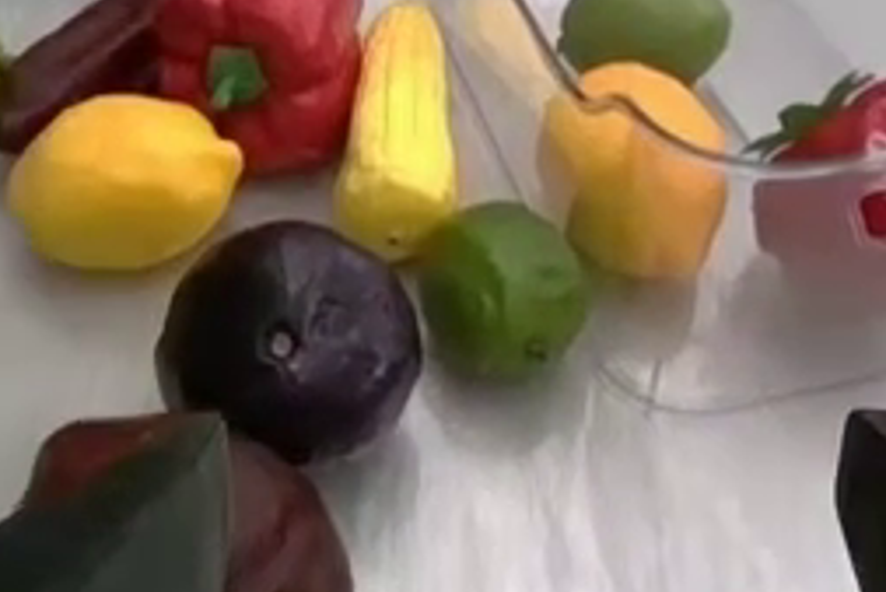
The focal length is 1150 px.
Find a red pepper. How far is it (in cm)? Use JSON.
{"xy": [250, 33], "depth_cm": 38.0}
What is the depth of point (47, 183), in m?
0.344
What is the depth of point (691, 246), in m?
0.309
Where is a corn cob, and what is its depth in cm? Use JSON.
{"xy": [400, 124], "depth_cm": 36.4}
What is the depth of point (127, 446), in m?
0.252
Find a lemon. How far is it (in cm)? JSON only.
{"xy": [127, 183], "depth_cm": 34.1}
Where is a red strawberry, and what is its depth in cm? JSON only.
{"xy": [873, 169], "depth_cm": 25.5}
